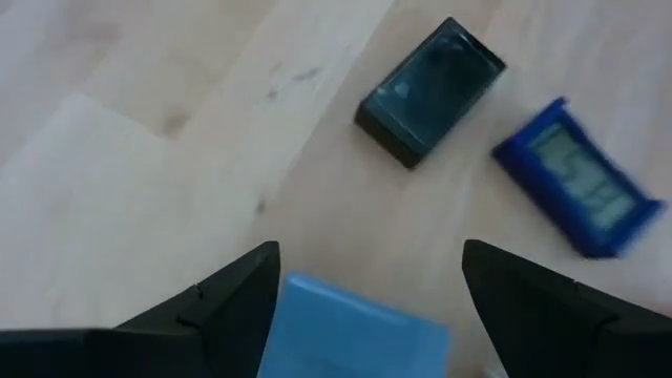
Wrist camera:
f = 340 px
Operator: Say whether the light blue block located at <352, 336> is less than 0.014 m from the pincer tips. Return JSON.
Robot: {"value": false}
